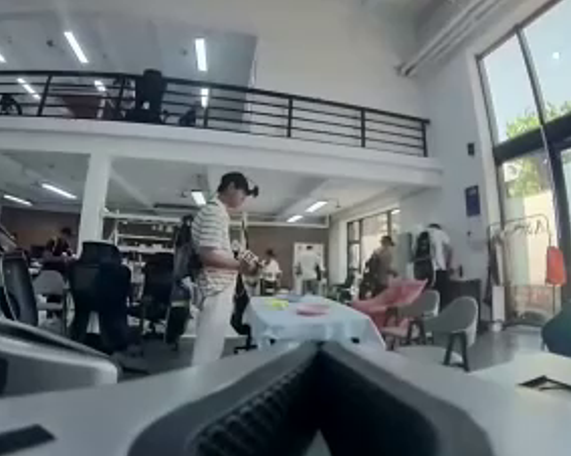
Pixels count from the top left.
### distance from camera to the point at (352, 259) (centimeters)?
683.4 centimeters.

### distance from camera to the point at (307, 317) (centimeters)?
186.4 centimeters.

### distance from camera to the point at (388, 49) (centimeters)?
533.2 centimeters.

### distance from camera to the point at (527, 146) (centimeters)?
338.4 centimeters.

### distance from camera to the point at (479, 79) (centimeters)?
415.7 centimeters.

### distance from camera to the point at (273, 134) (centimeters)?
482.6 centimeters.

